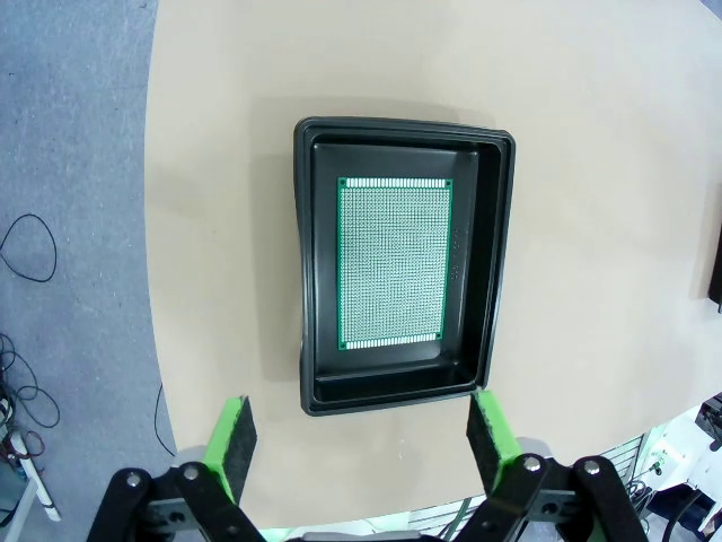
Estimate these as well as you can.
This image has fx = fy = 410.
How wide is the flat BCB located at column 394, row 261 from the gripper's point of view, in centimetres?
About 7.8 centimetres.
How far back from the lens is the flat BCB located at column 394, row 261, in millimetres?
About 272 millimetres.
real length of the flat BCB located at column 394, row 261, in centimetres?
About 11.7 centimetres.
